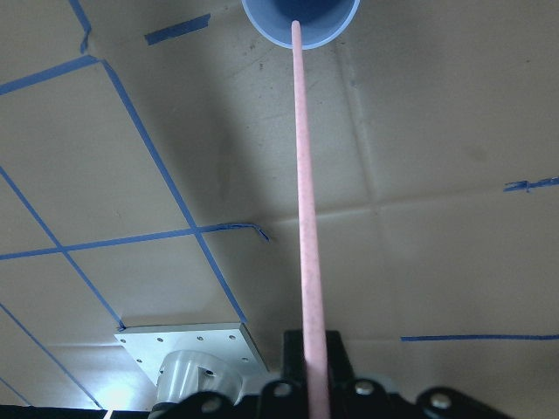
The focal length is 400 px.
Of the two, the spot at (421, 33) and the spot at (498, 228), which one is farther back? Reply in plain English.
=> Of the spot at (421, 33) and the spot at (498, 228), the more remote from the camera is the spot at (498, 228).
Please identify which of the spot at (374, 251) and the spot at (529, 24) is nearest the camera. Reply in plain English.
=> Of the two, the spot at (374, 251) and the spot at (529, 24), the one nearest the camera is the spot at (529, 24).
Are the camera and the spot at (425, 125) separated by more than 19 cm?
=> Yes
